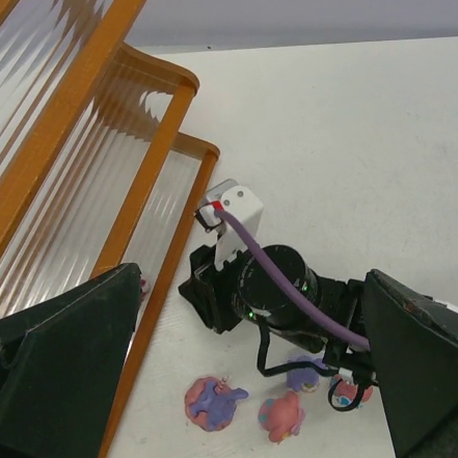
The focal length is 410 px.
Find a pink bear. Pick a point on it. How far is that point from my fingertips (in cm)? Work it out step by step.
Where the fingertips would meet: at (250, 275), depth ~ 14.9 cm
Pink bear: at (280, 415), depth ~ 46.7 cm
Ahead = object depth - fingertip depth = 46.7 - 14.9 = 31.8 cm
Right of the fingertips ~ 2.5 cm
Down from the fingertips ~ 19.8 cm
Distance = sqrt(ahead**2 + right**2 + down**2) = sqrt(31.8**2 + 2.5**2 + 19.8**2) = 37.5 cm
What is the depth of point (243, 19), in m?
0.707
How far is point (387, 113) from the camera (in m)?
0.728
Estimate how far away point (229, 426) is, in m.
0.500
